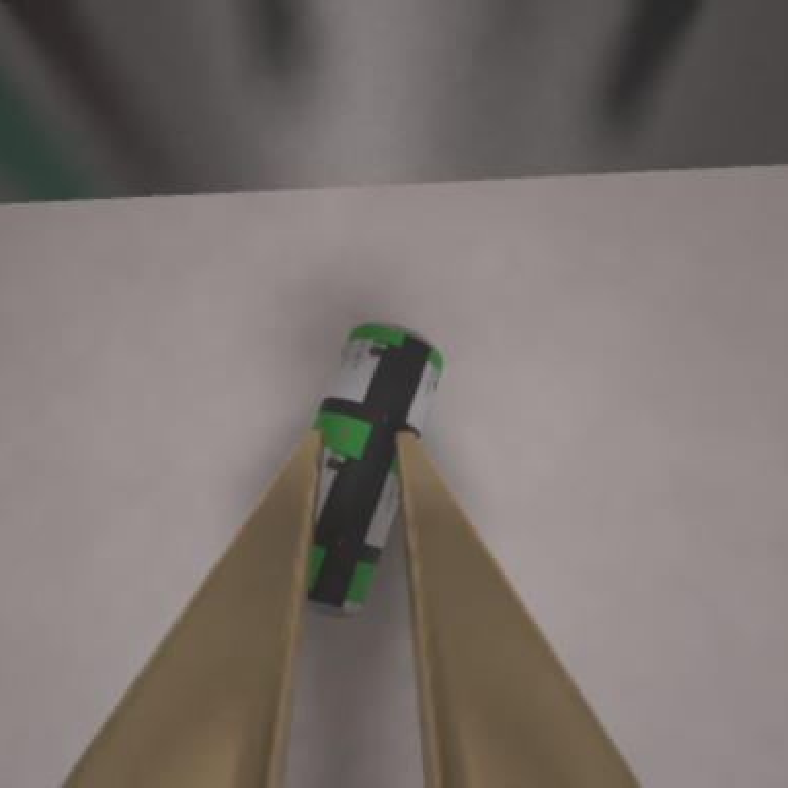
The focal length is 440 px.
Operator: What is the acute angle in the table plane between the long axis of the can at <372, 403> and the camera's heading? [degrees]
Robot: 17
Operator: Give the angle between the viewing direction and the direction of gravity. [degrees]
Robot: 18
